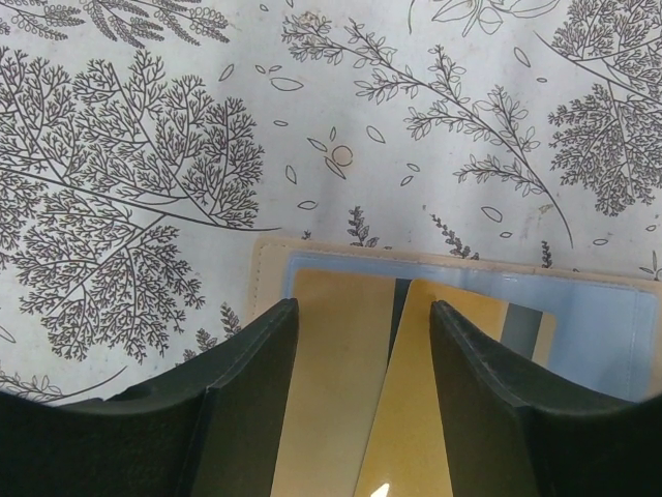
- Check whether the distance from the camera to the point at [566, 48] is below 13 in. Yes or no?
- Yes.
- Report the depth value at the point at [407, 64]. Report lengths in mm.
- About 159 mm from the camera.
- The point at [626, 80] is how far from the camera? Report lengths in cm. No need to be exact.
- 16 cm.
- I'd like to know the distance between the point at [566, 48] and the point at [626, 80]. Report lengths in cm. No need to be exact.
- Estimated: 3 cm.
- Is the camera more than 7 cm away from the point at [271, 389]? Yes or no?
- Yes.
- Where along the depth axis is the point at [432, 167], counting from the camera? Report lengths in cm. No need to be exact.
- Maybe 16 cm.
